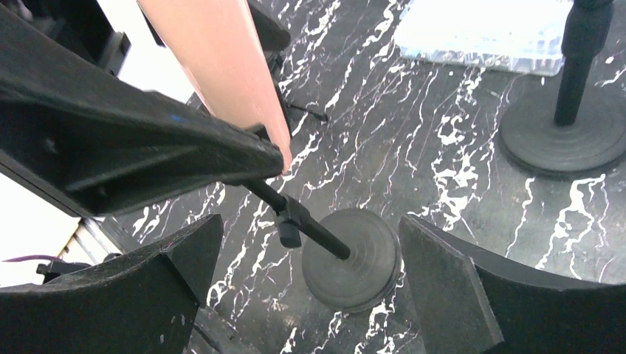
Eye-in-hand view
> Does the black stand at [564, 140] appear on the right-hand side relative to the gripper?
yes
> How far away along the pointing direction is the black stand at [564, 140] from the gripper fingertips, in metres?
0.137 metres
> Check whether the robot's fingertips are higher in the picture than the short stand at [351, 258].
yes
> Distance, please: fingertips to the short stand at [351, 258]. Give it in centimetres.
22.4 centimetres
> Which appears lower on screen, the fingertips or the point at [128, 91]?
the fingertips
